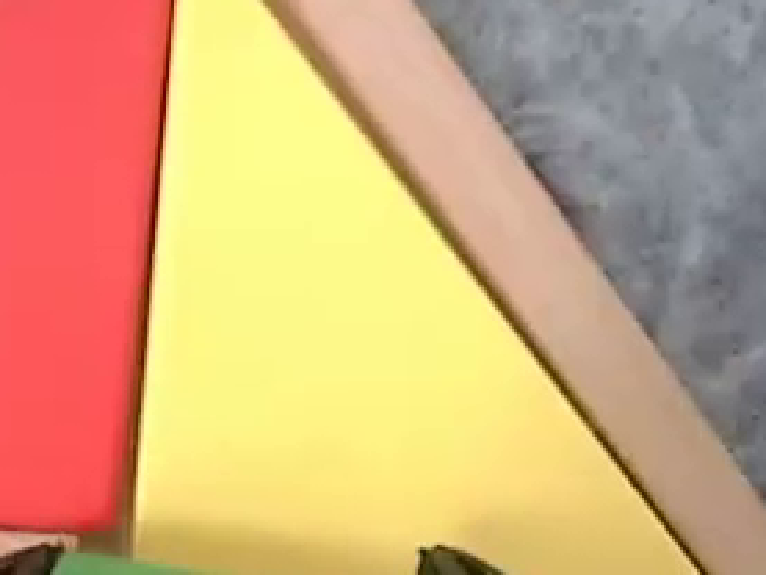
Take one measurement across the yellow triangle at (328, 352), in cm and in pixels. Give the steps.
True size ≈ 4.4 cm
Opposite edges: (132, 504), (458, 252)
Size in pixels = √((458 − 132)² + (504 − 252)²) = 412 px
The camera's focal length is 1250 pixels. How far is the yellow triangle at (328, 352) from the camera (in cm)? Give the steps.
Distance from the camera = focal length × true size ÷ size in pixels = 1250 × 4.4 ÷ 412 = 13.3 cm
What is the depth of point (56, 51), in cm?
12.3
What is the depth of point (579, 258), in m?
0.136
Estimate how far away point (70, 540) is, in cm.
13.4
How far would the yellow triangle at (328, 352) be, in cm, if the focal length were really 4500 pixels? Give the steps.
Distance from the camera = focal length × true size ÷ size in pixels = 4500 × 4.4 ÷ 412 = 48.1 cm
